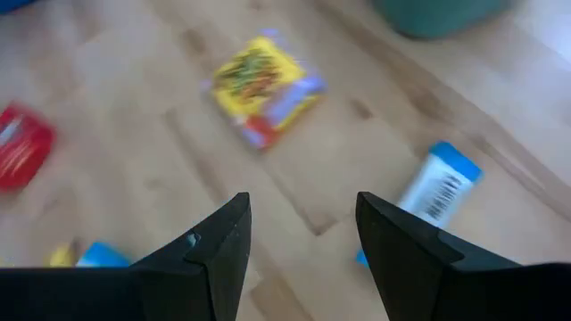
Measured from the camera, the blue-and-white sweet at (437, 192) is 0.175 m away.
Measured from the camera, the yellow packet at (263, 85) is 0.218 m away.
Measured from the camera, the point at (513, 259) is 0.170 m away.
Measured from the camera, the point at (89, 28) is 0.291 m away.
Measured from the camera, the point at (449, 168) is 0.181 m away.
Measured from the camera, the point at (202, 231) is 0.072 m away.
